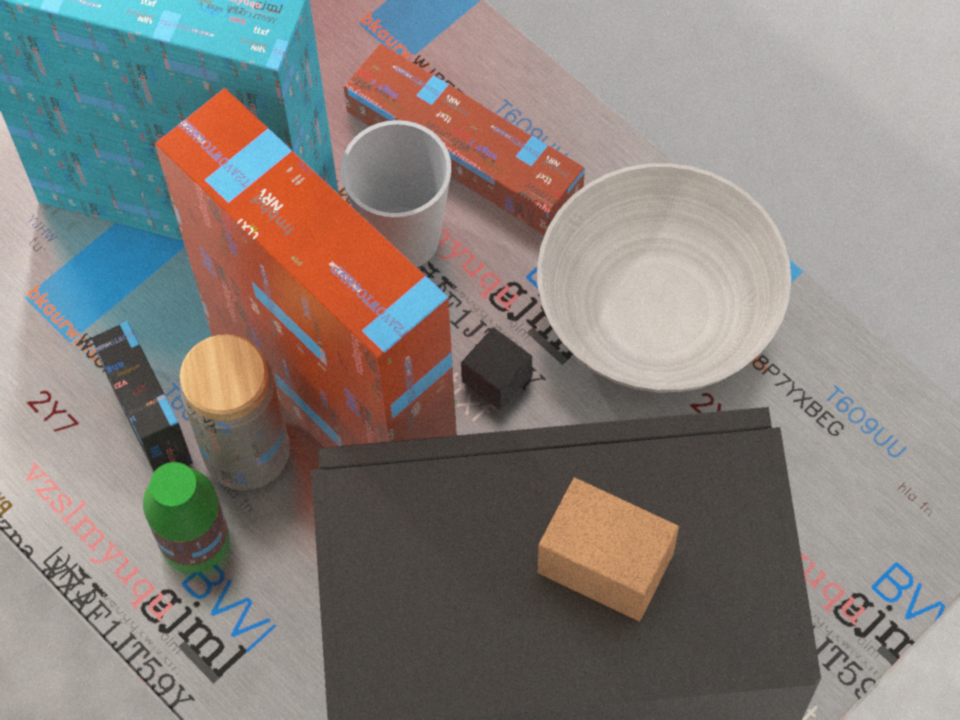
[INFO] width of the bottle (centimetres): 5
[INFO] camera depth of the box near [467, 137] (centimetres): 158
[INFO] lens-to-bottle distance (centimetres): 141
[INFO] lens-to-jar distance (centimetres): 139
